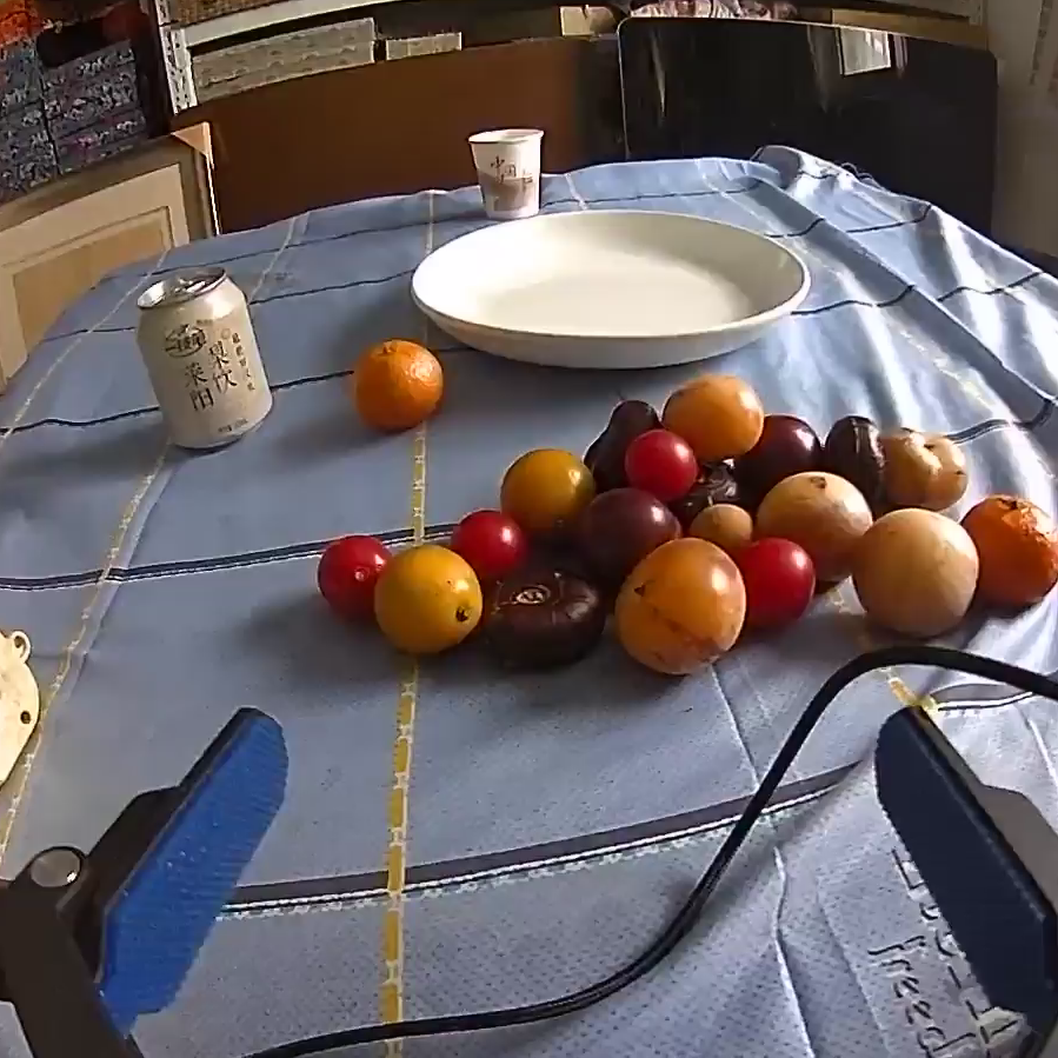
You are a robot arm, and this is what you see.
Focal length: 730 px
1. how far between the white plate located at column 553, row 290 and the can located at column 200, row 353
Measure in centimeters.
25.2 centimetres
2. Before I pick it up, is the orange fruit located at column 397, row 374 wider than 2 centimetres?
yes
3. Please compare the red tomato located at column 351, row 565 and the white plate and say which is nearer to the camera.
the red tomato
